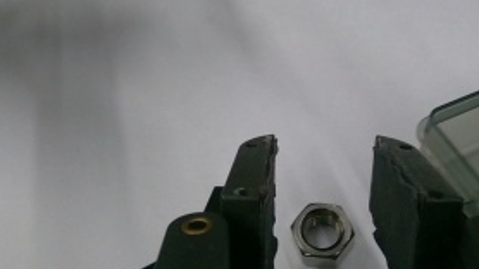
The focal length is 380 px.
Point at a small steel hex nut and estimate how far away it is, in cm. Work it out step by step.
Pixel: (319, 214)
Edge pixels: (323, 204), (323, 266)
Size in the image = 266 - 204 = 62 px
Actual size ≈ 2.2 cm
Distance = focal length * actual size / size in the image = 380 * 2.2 / 62 = 13.5 cm
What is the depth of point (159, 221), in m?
0.16
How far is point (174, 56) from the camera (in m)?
0.21
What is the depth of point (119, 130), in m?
0.19
